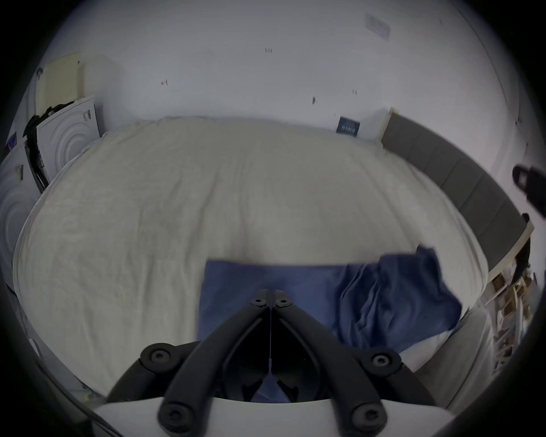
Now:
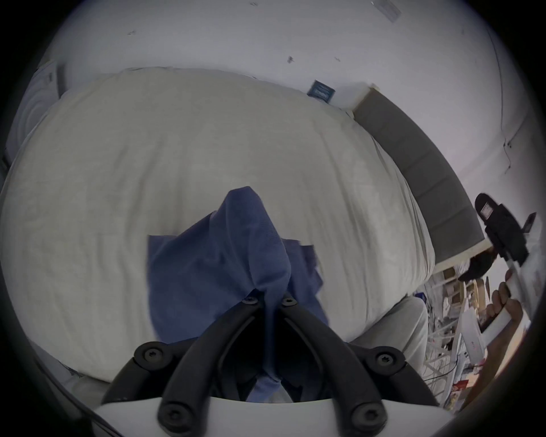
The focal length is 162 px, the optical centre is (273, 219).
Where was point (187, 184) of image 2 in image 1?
[249, 214]
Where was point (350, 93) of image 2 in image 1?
[374, 122]
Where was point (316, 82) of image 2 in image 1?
[341, 118]
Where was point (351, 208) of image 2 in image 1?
[406, 229]
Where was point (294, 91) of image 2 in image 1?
[324, 130]
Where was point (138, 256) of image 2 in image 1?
[196, 283]
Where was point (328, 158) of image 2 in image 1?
[374, 186]
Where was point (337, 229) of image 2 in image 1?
[398, 251]
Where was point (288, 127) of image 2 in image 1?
[331, 162]
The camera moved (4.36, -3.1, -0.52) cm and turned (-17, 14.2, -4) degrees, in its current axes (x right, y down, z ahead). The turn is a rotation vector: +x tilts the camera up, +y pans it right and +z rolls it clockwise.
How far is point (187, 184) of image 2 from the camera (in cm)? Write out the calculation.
Same point in image 1: (249, 214)
Lens distortion: too large to triangulate
Depth by eye ≈ 24.5 cm
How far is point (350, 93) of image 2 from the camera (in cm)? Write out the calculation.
Same point in image 1: (374, 122)
Lens distortion: too large to triangulate
Depth by eye ≈ 86.1 cm
